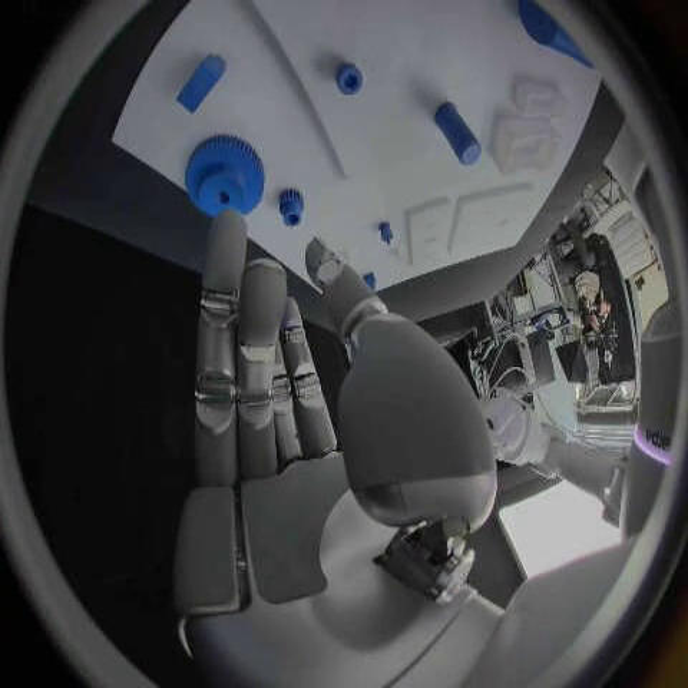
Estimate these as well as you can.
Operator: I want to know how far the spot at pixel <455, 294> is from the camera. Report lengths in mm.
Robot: 473 mm
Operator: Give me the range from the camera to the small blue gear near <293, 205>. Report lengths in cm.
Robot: 13.8 cm
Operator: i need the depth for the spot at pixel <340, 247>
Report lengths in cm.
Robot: 22.8 cm
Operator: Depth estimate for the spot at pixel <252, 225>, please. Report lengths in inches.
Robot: 6.5 in
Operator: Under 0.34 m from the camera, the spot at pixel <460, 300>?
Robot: no
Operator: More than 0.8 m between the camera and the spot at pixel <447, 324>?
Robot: yes
